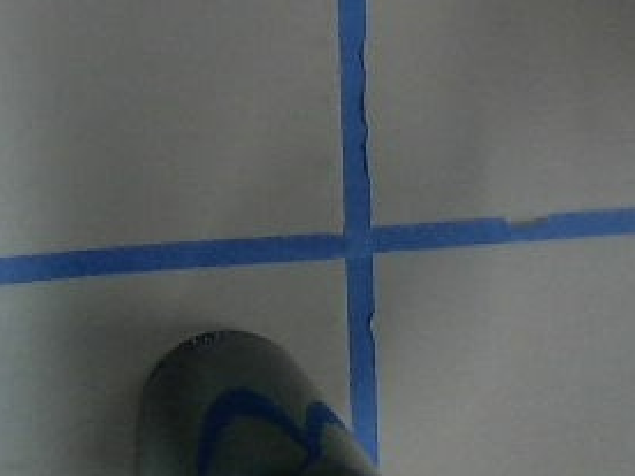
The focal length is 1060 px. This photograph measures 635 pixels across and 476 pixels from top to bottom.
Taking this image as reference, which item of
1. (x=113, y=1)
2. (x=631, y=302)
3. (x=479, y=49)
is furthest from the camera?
(x=631, y=302)

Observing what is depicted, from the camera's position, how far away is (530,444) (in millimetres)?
414

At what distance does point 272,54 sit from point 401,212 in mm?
74

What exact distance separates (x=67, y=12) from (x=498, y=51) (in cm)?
15.2

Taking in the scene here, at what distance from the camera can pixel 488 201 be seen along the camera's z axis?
39.6 cm

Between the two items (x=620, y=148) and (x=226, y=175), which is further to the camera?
(x=620, y=148)

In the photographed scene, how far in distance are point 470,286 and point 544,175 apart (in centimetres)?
4.8

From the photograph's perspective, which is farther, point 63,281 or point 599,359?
point 599,359

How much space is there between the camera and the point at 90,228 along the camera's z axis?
1.219ft

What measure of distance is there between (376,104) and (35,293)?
13.9 cm

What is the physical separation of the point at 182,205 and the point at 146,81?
0.046 m

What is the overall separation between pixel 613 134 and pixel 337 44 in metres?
0.106

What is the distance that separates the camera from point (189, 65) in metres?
0.370

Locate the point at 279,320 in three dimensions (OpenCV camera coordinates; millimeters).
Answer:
(-14, 30, 389)

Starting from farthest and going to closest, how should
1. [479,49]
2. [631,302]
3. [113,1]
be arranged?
[631,302] > [479,49] > [113,1]

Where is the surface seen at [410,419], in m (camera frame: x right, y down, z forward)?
(0.034, 0.068, 0.404)

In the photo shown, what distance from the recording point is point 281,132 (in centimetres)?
37.9

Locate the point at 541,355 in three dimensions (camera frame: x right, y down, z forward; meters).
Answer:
(0.083, 0.044, 0.409)

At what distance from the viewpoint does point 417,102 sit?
386 millimetres

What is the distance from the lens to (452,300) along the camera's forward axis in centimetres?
40.0

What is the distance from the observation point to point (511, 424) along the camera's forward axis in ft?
1.350

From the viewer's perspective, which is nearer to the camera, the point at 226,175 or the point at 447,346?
the point at 226,175

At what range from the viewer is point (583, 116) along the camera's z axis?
39.8 centimetres
